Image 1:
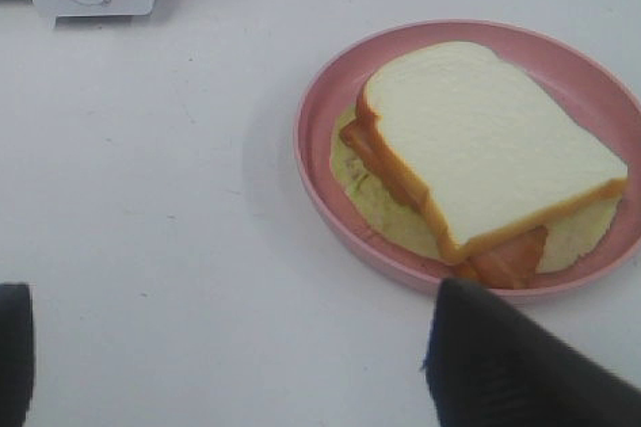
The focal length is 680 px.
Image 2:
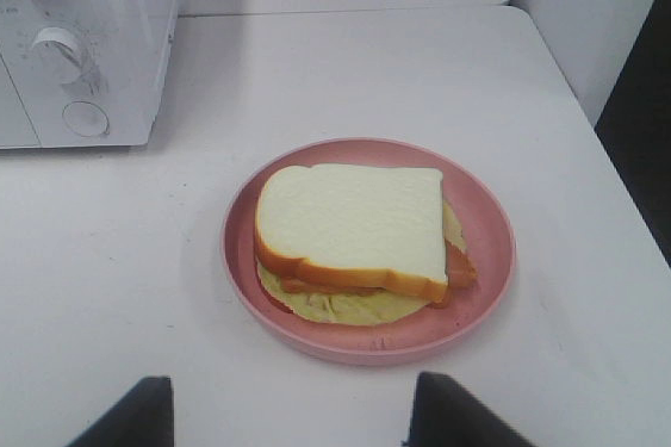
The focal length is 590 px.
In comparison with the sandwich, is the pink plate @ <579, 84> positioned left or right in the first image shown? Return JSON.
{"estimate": "right"}

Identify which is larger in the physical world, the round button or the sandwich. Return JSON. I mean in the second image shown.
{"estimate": "sandwich"}

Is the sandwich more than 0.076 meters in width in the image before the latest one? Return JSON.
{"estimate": true}

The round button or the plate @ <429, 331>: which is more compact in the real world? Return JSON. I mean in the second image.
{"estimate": "round button"}

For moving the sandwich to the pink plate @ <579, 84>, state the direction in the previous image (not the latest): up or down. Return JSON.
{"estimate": "up"}

